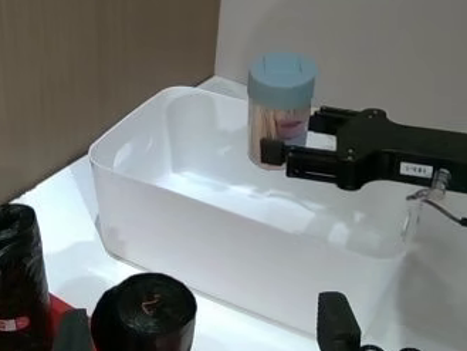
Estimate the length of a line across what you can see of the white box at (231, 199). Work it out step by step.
Actual span ≈ 29.6 cm
Opposite edges: (96, 142), (397, 269)
Span in pixels = √((397 − 96)² + (269 − 142)²) = 327 px
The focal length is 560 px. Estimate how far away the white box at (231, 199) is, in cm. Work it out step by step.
Distance from the camera = focal length × actual span ÷ span in pixels = 560 × 29.6 ÷ 327 = 50.7 cm
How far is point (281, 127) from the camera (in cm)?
41.8
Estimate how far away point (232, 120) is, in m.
0.648
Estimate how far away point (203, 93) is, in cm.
65.1
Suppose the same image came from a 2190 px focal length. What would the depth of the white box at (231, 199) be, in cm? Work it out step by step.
Distance from the camera = focal length × actual span ÷ span in pixels = 2190 × 29.6 ÷ 327 = 198.2 cm
